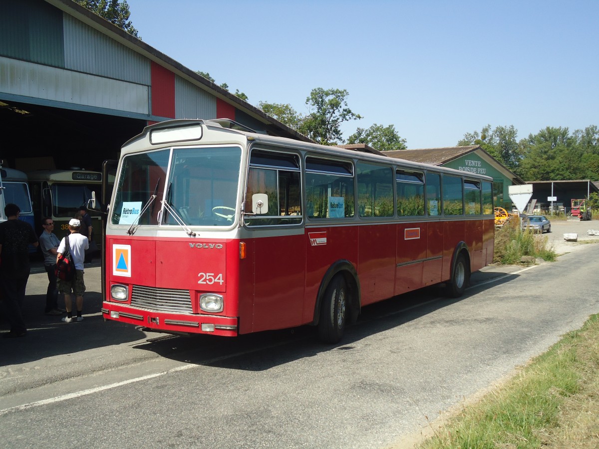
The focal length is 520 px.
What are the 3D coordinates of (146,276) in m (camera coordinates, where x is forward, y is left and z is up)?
(6.44, 1.90, -0.64)

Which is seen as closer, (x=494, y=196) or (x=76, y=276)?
(x=76, y=276)

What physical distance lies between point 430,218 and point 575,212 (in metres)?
72.4

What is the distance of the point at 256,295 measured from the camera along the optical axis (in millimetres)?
6168

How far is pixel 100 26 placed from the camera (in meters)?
14.4

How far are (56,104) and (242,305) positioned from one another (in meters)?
10.4

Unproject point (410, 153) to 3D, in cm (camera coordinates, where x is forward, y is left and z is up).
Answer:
(4125, -876, 560)

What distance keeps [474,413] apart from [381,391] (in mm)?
1231

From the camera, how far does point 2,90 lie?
12547 mm

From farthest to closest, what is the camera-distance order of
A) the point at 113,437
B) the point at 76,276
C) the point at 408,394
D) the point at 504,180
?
the point at 504,180 → the point at 76,276 → the point at 408,394 → the point at 113,437

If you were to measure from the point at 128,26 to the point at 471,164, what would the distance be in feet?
99.6

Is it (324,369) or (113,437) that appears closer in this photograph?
(113,437)

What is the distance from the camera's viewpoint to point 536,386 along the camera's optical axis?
16.6 feet

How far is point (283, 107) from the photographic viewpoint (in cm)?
5419

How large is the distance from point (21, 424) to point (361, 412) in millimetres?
3089

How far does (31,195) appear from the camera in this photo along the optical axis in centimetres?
1847

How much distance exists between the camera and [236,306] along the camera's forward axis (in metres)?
5.92

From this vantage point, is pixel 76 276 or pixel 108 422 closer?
pixel 108 422

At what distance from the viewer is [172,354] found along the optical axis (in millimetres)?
6945

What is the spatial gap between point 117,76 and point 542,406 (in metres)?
14.2

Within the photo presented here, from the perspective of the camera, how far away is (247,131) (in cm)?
647

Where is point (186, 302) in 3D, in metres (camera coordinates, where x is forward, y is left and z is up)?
(6.14, 1.33, -0.92)

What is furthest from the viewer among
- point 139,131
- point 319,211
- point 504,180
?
point 504,180
